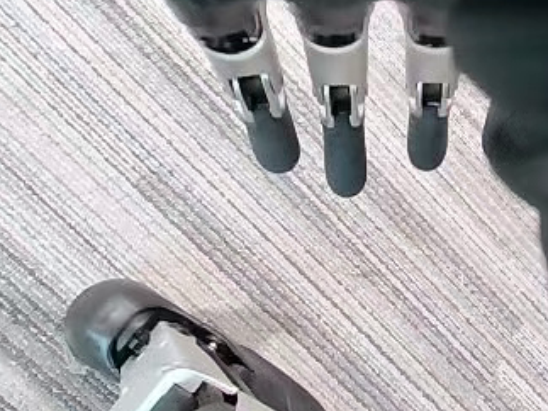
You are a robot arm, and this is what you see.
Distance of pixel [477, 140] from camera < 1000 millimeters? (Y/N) Y
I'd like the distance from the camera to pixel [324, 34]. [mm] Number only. 105
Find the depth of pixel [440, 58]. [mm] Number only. 137
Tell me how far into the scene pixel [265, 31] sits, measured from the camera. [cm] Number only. 11.8
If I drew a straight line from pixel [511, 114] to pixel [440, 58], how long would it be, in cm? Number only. 9.2
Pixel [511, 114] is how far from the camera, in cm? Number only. 5.2
